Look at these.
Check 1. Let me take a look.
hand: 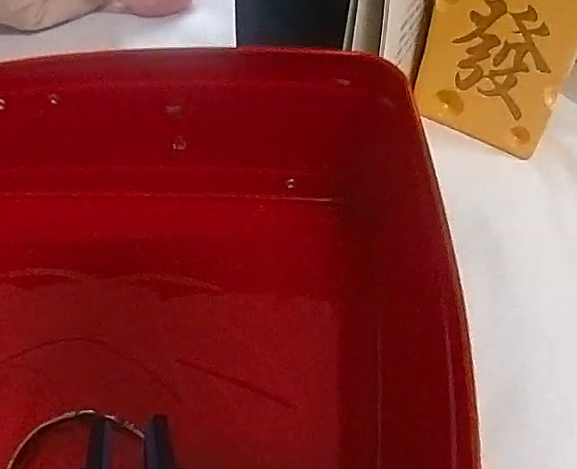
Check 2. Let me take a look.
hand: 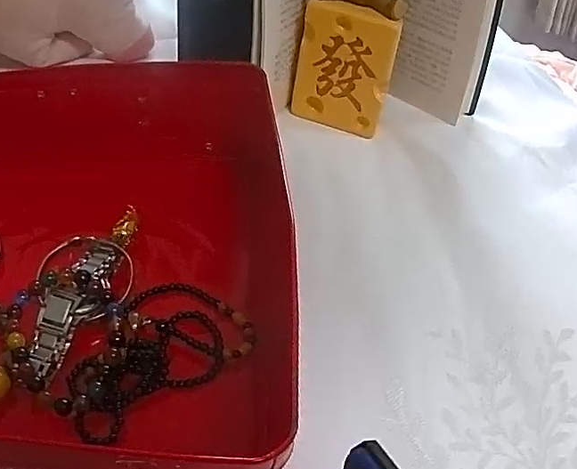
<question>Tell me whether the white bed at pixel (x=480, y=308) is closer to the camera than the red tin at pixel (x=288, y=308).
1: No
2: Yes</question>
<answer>1</answer>
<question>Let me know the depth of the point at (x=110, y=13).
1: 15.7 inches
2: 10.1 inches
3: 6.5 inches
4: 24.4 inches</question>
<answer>1</answer>
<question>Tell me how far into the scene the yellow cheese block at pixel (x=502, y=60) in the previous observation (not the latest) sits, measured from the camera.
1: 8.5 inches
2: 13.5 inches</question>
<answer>1</answer>
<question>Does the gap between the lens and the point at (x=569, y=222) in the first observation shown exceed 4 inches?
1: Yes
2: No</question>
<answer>1</answer>
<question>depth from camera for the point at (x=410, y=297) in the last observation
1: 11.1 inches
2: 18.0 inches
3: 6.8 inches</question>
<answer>1</answer>
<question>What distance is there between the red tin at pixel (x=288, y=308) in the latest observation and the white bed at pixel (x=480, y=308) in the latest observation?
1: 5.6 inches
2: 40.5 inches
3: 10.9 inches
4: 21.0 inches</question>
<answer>1</answer>
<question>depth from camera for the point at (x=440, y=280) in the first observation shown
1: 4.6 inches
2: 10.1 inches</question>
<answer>1</answer>
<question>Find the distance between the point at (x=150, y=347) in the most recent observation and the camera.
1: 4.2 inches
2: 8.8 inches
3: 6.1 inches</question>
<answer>2</answer>
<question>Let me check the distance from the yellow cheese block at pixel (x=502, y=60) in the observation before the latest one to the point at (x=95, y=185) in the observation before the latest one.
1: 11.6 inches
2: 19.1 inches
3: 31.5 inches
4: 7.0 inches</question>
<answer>4</answer>
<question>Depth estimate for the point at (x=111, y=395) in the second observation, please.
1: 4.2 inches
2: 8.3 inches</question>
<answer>2</answer>
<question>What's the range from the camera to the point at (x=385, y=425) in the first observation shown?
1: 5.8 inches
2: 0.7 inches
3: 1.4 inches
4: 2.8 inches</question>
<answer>1</answer>
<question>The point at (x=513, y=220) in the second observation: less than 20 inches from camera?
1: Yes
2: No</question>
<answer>1</answer>
